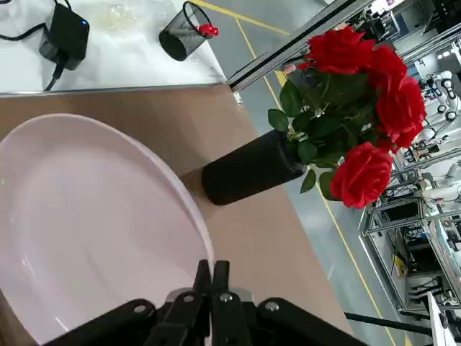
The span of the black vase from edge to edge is 8.9 centimetres.
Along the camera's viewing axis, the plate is 18.8 centimetres out.
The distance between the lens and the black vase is 47.8 centimetres.
